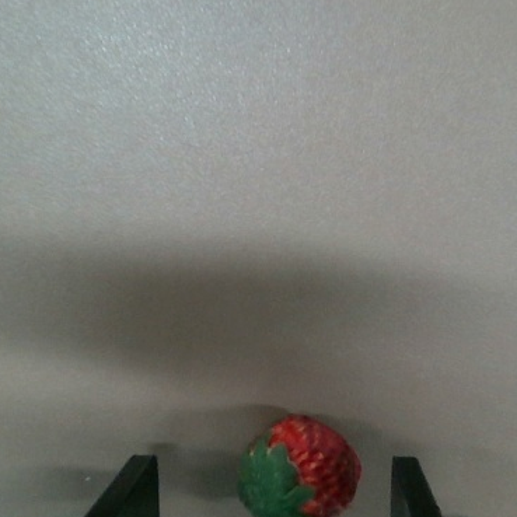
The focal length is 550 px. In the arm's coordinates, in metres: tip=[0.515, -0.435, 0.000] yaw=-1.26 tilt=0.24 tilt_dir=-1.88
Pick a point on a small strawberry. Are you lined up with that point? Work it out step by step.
Small strawberry: pixel (299, 472)
Where the gripper would land: (274, 480)
Error right in the picture ≈ 0.004 m
Error up in the picture ≈ 0.016 m
Picture right, in the arm's axes = (cos(yaw), sin(yaw)) = (cos(-1.26), sin(-1.26)) = (0.306, -0.952)
Picture up, in the arm's axes = (-sin(yaw), cos(yaw)) = (0.952, 0.306)
Move = error right × picture right + error up × picture up = 0.004 × (0.306, -0.952) + 0.016 × (0.952, 0.306) = (0.016, 0.001) m
New position = tip + move = (0.515, -0.435) + (0.016, 0.001) = (0.531, -0.434) m
Length of the move = √(0.016² + 0.001²) = 0.016 m
Lined up (within 0.02 m)? 0.016 < 0.02, so yes
